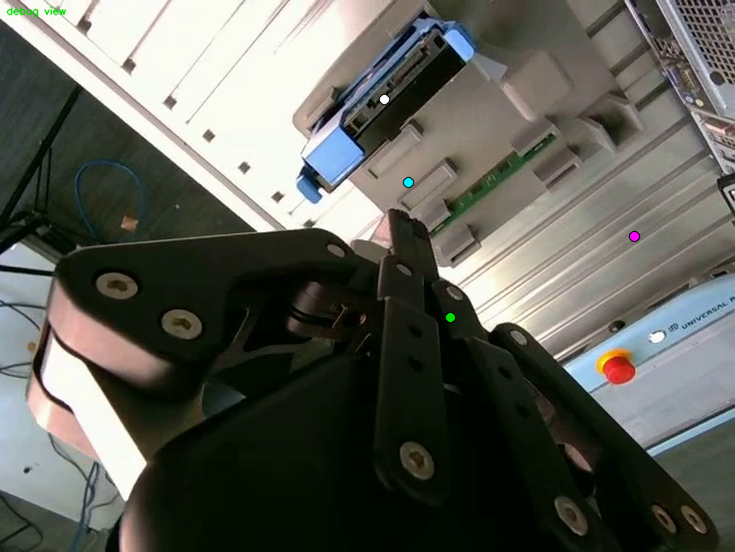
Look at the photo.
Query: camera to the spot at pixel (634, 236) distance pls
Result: 17.7 inches
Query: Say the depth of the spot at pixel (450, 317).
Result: 4.6 inches
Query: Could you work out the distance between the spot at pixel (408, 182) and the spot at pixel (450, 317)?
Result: 12.1 inches
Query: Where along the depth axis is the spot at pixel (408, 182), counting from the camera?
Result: 16.2 inches
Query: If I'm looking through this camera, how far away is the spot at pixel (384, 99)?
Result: 9.2 inches
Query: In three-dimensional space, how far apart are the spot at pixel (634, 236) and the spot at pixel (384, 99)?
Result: 13.4 inches
